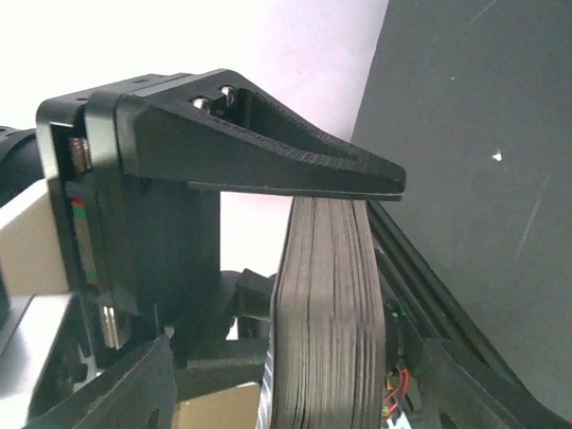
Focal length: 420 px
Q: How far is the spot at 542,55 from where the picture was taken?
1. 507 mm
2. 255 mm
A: 2
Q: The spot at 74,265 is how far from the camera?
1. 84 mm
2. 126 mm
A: 2
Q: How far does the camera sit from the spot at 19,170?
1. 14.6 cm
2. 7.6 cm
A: 1
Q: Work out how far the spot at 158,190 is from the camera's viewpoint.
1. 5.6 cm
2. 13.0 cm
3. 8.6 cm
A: 2
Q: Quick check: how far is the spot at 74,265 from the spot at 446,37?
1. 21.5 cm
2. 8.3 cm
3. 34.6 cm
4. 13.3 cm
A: 3
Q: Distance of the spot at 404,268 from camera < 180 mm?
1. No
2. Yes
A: 1
